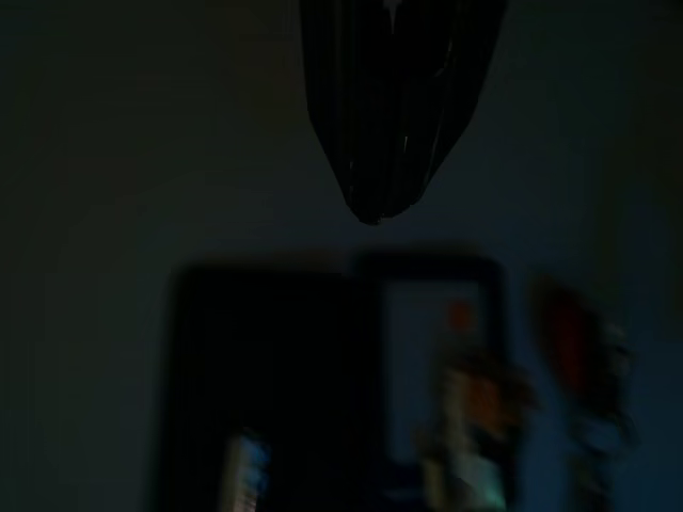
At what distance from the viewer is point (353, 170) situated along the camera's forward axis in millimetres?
86

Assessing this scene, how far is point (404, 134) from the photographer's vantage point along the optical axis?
7.7 centimetres

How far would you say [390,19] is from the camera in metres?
0.067

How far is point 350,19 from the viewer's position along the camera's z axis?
65 mm

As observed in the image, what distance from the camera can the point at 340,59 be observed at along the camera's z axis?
2.70 inches
